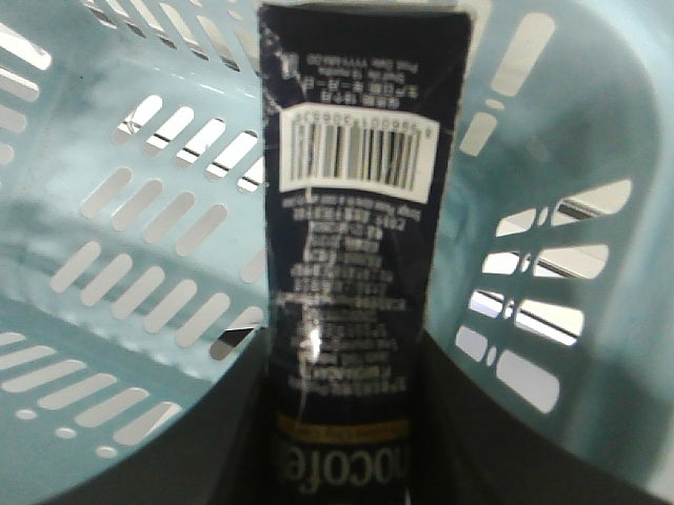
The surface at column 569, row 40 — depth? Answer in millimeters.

117 mm

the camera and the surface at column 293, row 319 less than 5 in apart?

Yep

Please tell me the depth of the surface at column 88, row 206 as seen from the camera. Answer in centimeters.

27.6 cm

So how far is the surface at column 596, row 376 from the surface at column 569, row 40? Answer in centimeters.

7.2 cm

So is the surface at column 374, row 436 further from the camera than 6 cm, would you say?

Yep

